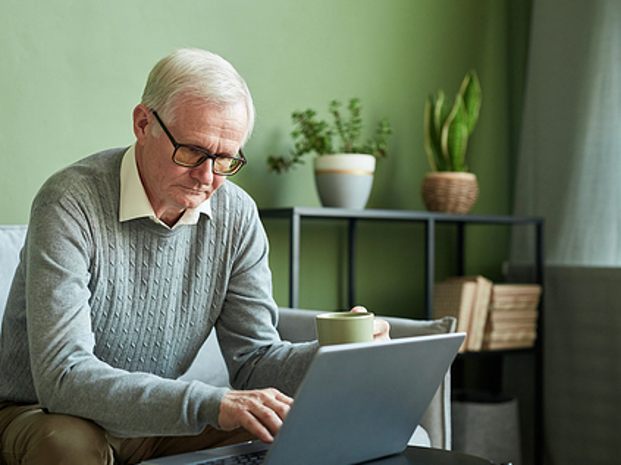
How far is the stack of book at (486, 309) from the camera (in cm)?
258.2
